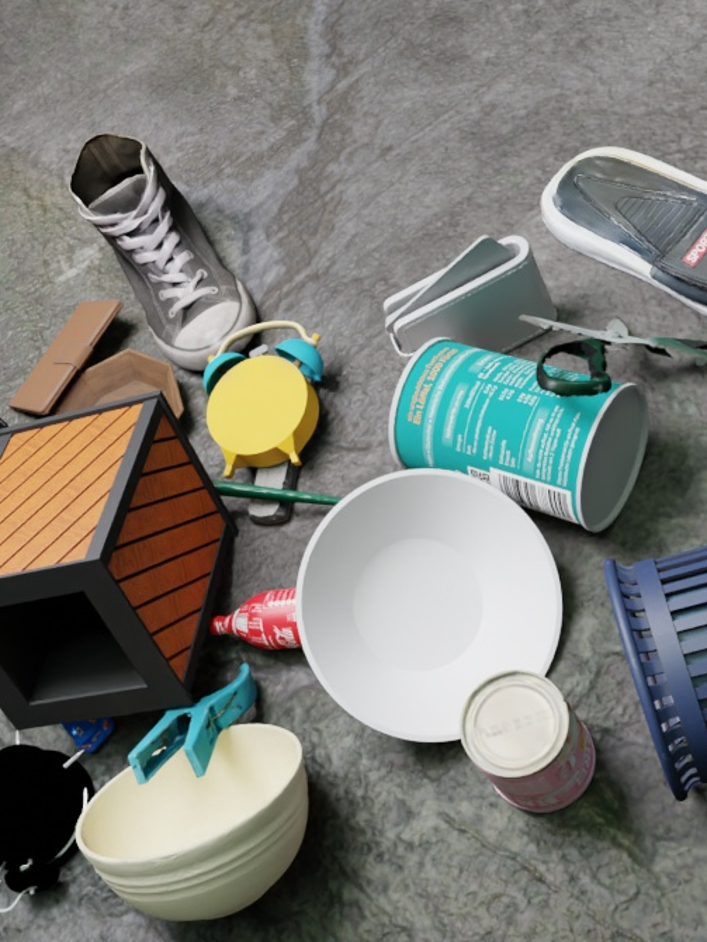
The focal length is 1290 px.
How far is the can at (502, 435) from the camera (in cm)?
87.6
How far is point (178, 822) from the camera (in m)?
0.778
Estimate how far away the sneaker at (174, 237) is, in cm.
110.1
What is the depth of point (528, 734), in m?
0.744
